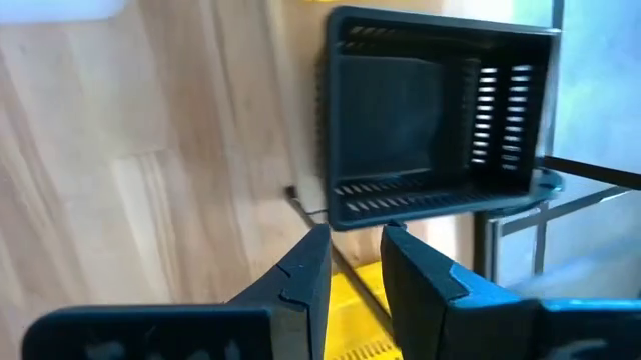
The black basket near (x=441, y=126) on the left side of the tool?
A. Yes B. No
B
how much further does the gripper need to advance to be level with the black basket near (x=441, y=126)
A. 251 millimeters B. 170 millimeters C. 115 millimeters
B
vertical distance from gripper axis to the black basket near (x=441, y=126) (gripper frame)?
up by 5 millimeters
